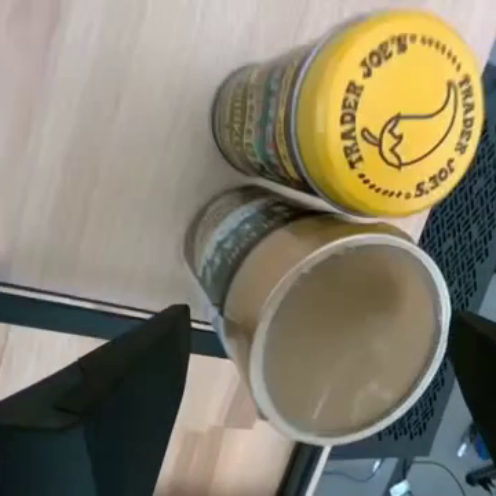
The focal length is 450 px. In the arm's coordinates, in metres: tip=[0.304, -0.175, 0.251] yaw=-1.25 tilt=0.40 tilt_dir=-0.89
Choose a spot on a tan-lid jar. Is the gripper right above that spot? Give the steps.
Tan-lid jar: pixel (334, 331)
Where the gripper would land: (315, 320)
Gap right in the picture ≈ 0.006 m
Gap up in the picture ≈ -0.004 m
Picture right, in the arm's axes = (cos(yaw), sin(yaw)) = (cos(-1.25), sin(-1.25)) = (0.315, -0.949)
Picture up, in the arm's axes = (-sin(yaw), cos(yaw)) = (0.949, 0.315)
Move = gap right * picture right + gap up * picture up = 0.006 * (0.315, -0.949) + (-0.004) * (0.949, 0.315) = (-0.002, -0.007) m
New position = tip + move = (0.304, -0.175) + (-0.002, -0.007) = (0.302, -0.182) m
Distance to move = sqrt((-0.002)^2 + (-0.007)^2) = 0.007 m
Lined up (within 0.02 m)? 0.007 < 0.02, so yes
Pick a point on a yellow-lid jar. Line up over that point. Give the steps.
Yellow-lid jar: pixel (389, 102)
Where the gripper would land: (315, 320)
Gap right in the picture ≈ 0.011 m
Gap up in the picture ≈ 0.052 m
Picture right, in the arm's axes = (cos(yaw), sin(yaw)) = (cos(-1.25), sin(-1.25)) = (0.315, -0.949)
Picture up, in the arm's axes = (-sin(yaw), cos(yaw)) = (0.949, 0.315)
Move = gap right * picture right + gap up * picture up = 0.011 * (0.315, -0.949) + 0.052 * (0.949, 0.315) = (0.053, 0.006) m
New position = tip + move = (0.304, -0.175) + (0.053, 0.006) = (0.357, -0.169) m
Distance to move = sqrt(0.053^2 + 0.006^2) = 0.053 m
Lined up before the move (within 0.02 m)? 0.053 >= 0.02, so no
